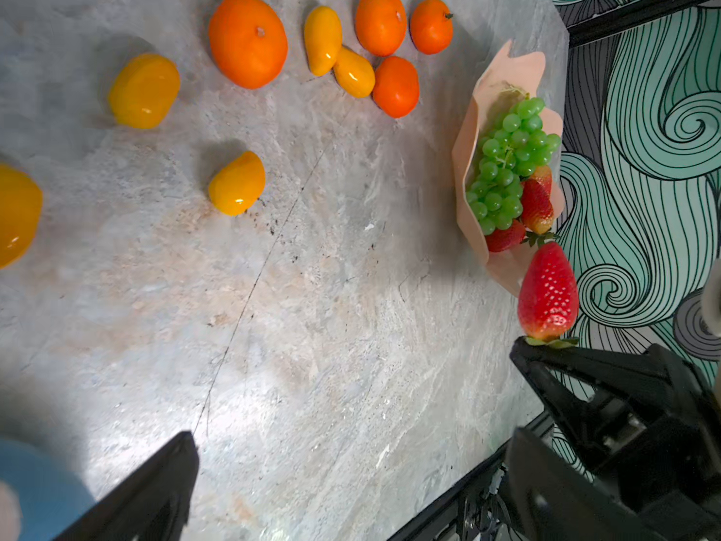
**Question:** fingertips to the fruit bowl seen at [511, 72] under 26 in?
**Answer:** Yes

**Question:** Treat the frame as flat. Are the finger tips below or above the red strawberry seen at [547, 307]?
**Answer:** Below

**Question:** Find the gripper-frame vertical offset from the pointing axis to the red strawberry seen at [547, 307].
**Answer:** Down: 2.3 cm

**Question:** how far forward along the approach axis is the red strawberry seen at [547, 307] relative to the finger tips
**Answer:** 9.6 cm

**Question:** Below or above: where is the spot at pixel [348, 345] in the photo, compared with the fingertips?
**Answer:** Above

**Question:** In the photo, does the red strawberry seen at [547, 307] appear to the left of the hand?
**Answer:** No

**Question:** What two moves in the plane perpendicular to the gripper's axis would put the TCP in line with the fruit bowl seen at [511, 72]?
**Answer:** Right: 17.3 cm / up: 9.5 cm

